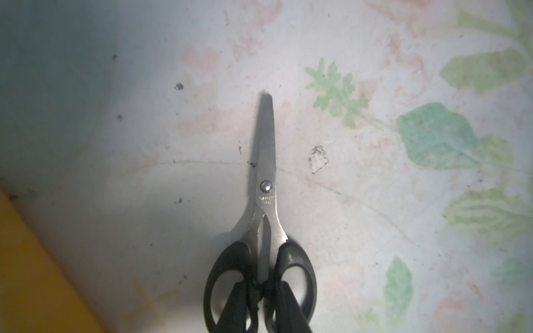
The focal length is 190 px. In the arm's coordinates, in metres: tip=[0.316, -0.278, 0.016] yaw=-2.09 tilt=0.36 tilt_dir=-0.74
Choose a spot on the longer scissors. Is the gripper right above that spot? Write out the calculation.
Longer scissors: at (239, 257)
Spot straight below the gripper: (260, 282)
Offset right in the image: about -0.011 m
Offset up in the image: about 0.015 m
Image right, in the arm's axes = (cos(yaw), sin(yaw)) = (cos(-2.09), sin(-2.09)) = (-0.496, -0.868)
Image up, in the arm's axes = (-sin(yaw), cos(yaw)) = (0.868, -0.496)
Move = offset right * image right + offset up * image up = -0.011 * (-0.496, -0.868) + 0.015 * (0.868, -0.496) = (0.018, 0.002) m
Target = tip + move = (0.316, -0.278) + (0.018, 0.002) = (0.334, -0.276) m
Length of the move = sqrt(0.018^2 + 0.002^2) = 0.018 m
Lined up (within 0.02 m)? 0.018 < 0.02, so yes
